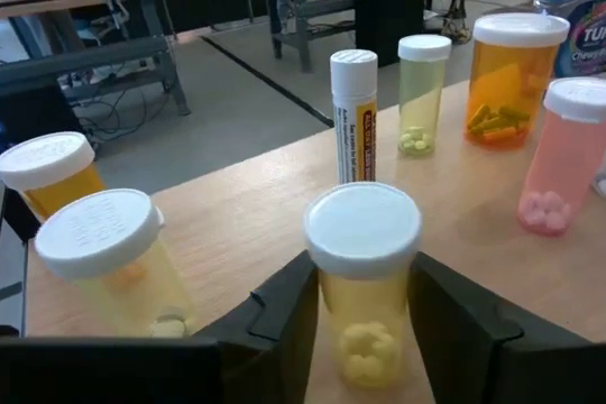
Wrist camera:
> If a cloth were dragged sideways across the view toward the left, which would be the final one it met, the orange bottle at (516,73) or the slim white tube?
the slim white tube
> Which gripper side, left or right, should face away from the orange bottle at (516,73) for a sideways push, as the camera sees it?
left
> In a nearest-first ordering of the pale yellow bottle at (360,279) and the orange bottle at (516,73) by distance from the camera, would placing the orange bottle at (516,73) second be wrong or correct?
correct
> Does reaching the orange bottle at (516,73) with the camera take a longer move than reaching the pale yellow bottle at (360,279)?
yes
